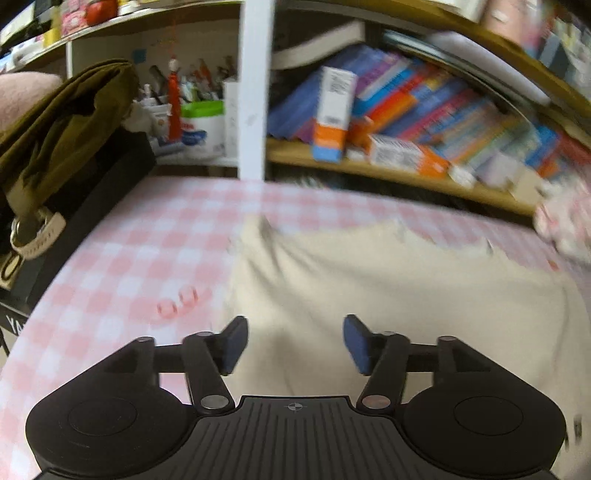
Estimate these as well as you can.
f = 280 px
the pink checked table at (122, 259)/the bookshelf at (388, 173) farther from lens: the bookshelf
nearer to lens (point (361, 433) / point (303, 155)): point (361, 433)
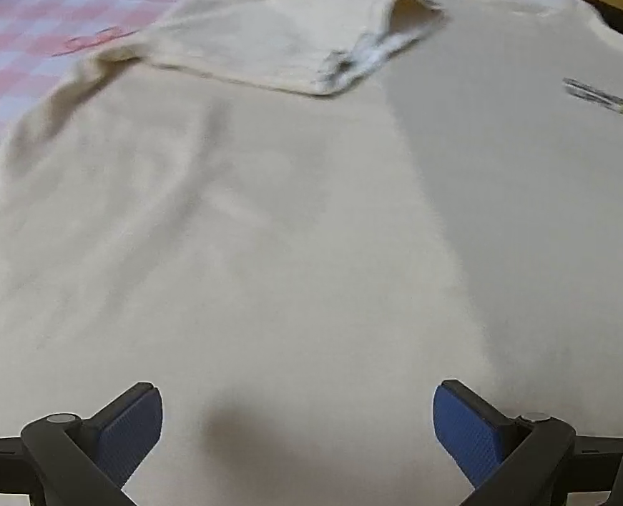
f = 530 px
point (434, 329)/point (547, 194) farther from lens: point (547, 194)
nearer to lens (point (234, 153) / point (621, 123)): point (234, 153)
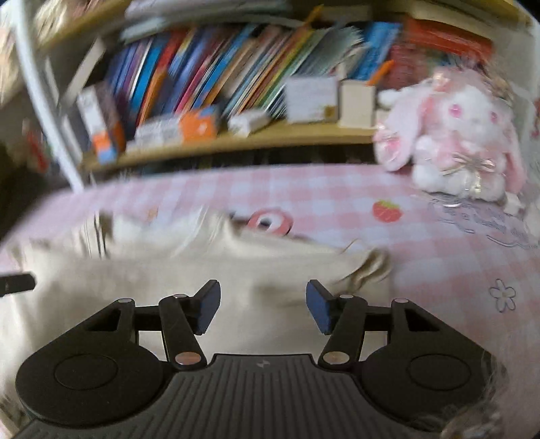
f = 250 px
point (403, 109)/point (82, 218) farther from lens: point (82, 218)
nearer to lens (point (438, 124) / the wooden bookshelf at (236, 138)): point (438, 124)
